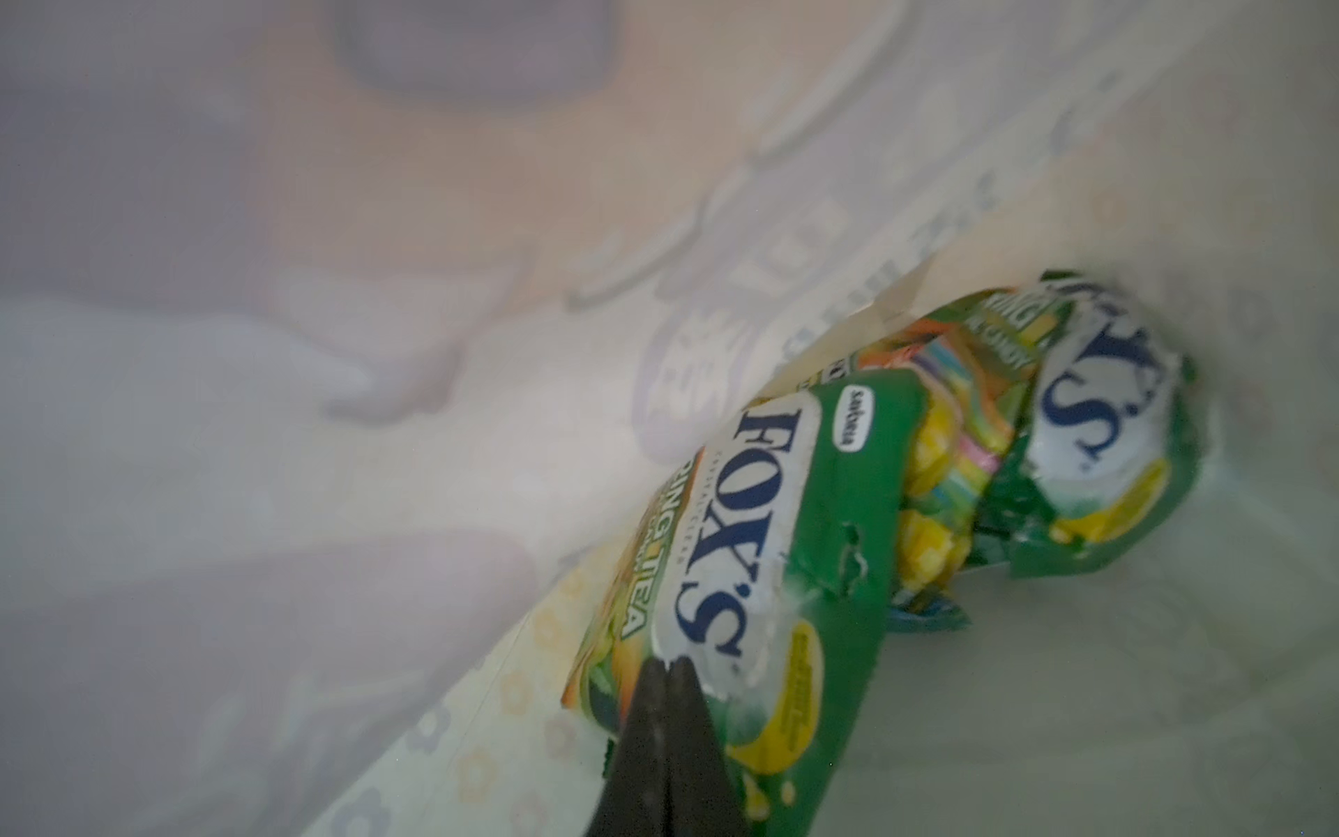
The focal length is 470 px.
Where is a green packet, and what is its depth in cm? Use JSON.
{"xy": [1099, 469], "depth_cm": 12.9}
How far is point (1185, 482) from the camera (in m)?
0.136
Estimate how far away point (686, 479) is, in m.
0.151
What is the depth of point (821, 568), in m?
0.105
